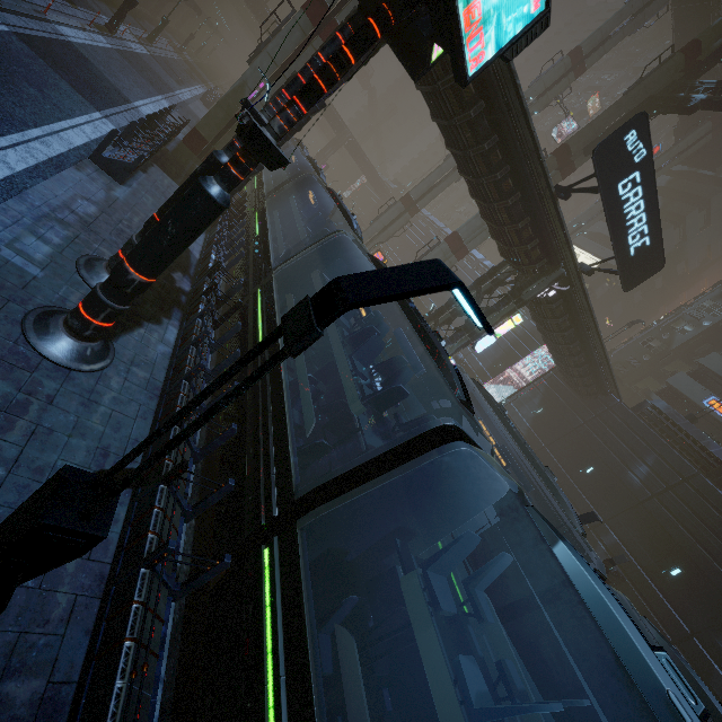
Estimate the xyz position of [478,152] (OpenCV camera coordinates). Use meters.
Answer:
(4.65, -8.21, 14.23)

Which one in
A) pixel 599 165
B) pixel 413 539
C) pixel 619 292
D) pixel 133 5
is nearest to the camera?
pixel 413 539

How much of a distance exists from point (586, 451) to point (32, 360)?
29650 mm

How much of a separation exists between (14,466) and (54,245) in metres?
5.23

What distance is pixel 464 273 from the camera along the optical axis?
143 ft

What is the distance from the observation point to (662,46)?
66688 millimetres

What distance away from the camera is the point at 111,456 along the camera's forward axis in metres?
5.84

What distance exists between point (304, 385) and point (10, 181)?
25.4 ft

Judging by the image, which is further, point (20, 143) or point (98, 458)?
point (20, 143)

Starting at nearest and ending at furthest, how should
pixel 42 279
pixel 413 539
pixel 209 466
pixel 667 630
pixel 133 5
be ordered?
pixel 413 539 → pixel 42 279 → pixel 209 466 → pixel 667 630 → pixel 133 5

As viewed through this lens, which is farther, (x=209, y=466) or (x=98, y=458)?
(x=209, y=466)

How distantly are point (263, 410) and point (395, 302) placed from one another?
23.0 m

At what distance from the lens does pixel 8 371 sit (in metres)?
5.36

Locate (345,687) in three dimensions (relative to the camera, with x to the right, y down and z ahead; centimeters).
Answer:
(-16, 348, 385)

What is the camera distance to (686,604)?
1888 centimetres

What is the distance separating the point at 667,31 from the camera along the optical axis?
68562 mm

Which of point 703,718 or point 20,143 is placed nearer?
point 703,718

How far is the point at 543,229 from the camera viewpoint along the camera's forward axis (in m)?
16.6

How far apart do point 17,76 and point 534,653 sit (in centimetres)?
2215

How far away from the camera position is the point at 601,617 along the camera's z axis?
3582 millimetres

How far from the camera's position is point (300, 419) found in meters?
8.01

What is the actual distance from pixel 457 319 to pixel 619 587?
87.3 feet

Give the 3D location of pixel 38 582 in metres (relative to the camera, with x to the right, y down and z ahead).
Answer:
(-3.75, 2.58, 4.21)
